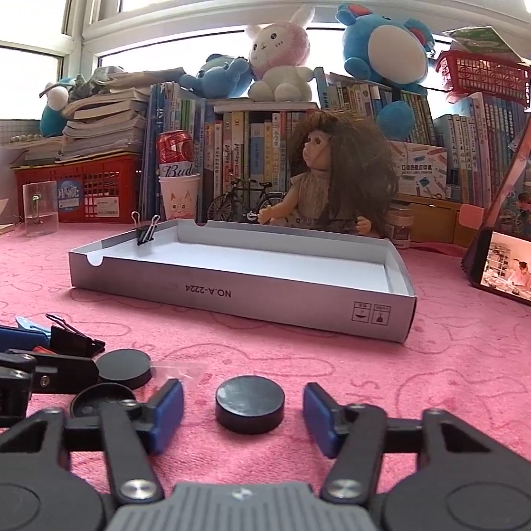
sensor-to-black round cap at column 87, row 403 distance: 15.4 cm
the black round disc at column 248, row 402 width: 3.2 cm
the black round disc at column 248, row 402 distance to camera: 16.1 cm
the binder clip at column 146, row 232 depth from viewpoint: 42.2 cm
